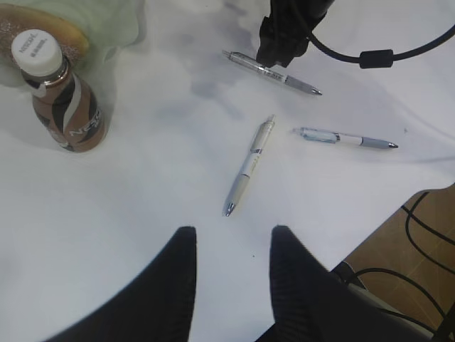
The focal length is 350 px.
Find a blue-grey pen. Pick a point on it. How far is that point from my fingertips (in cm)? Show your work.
Where the fingertips would meet: at (234, 251), depth ~ 12.0 cm
Blue-grey pen: at (242, 60), depth ~ 47.9 cm
Ahead = object depth - fingertip depth = 47.9 - 12.0 = 35.9 cm
Right of the fingertips ~ 1.8 cm
Down from the fingertips ~ -16.7 cm
Total distance = sqrt(ahead**2 + right**2 + down**2) = sqrt(35.9**2 + 1.8**2 + (-16.7)**2) = 39.6 cm
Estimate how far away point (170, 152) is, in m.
0.428
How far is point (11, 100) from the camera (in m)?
0.412
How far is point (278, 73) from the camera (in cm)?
48.1
